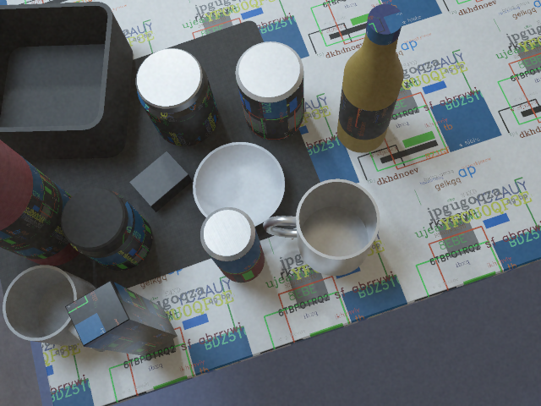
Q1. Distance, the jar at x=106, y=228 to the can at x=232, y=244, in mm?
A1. Around 137 mm, point to point.

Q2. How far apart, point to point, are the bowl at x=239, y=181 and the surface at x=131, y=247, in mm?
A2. They're about 155 mm apart.

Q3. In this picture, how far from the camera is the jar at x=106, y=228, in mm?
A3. The jar at x=106, y=228 sits about 588 mm away.

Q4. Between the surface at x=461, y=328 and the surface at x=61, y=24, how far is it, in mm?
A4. About 1023 mm, straight-line.

